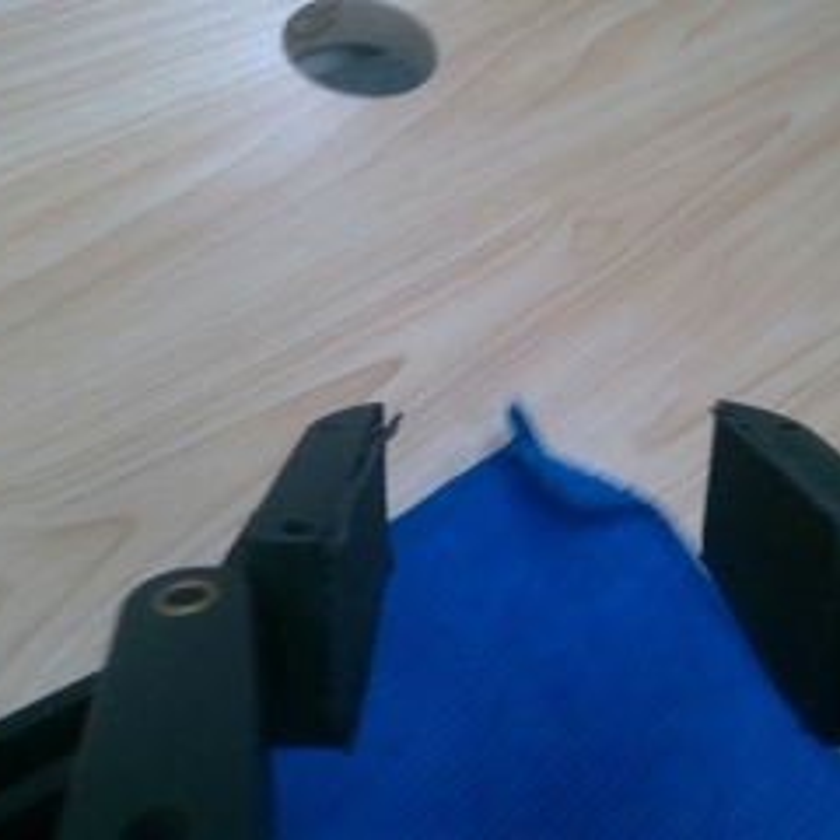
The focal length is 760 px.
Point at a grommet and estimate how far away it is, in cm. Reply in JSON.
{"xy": [358, 40], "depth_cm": 24.5}
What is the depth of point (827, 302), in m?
0.228
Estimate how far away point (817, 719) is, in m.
0.077
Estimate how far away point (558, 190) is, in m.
0.229
